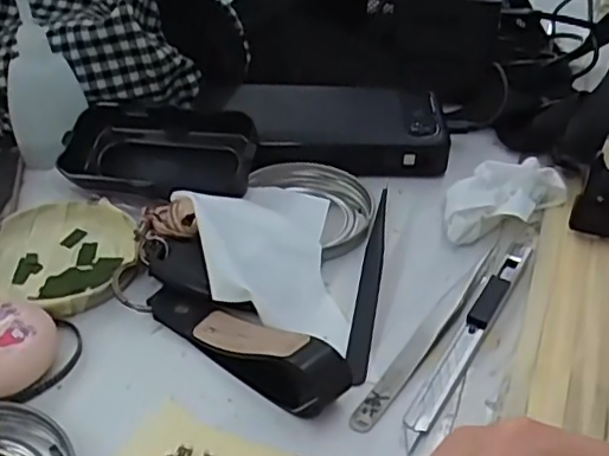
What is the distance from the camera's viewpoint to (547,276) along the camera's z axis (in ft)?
1.11

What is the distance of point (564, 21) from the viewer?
51.2cm

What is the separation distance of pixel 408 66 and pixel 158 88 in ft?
0.59

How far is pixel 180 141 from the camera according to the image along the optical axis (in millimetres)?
402

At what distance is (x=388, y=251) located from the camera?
14.18 inches

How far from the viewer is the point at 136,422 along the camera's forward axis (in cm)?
27.4

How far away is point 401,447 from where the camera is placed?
0.870 feet

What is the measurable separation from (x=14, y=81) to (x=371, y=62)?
0.804 ft

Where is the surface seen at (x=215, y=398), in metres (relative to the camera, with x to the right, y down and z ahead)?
(-0.037, 0.071, 0.284)

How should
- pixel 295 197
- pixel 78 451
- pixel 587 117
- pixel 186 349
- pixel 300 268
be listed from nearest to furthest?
pixel 78 451 < pixel 186 349 < pixel 300 268 < pixel 295 197 < pixel 587 117

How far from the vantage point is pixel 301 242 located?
347 mm

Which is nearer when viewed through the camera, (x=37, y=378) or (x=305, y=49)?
(x=37, y=378)

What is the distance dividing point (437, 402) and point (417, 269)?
87 millimetres

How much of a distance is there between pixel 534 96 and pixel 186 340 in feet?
0.94

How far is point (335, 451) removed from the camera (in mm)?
263

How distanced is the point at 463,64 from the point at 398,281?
0.21m

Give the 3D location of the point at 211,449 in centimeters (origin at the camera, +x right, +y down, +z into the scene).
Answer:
(-3.6, 8.5, 26.4)

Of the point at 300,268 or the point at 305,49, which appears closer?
the point at 300,268

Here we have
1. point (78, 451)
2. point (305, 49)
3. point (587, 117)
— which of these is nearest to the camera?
point (78, 451)

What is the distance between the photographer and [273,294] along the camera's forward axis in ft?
1.02

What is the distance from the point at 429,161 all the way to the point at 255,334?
0.17 m

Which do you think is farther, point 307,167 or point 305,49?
point 305,49

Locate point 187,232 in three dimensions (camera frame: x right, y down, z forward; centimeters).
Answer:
(-5.6, 0.2, 33.2)
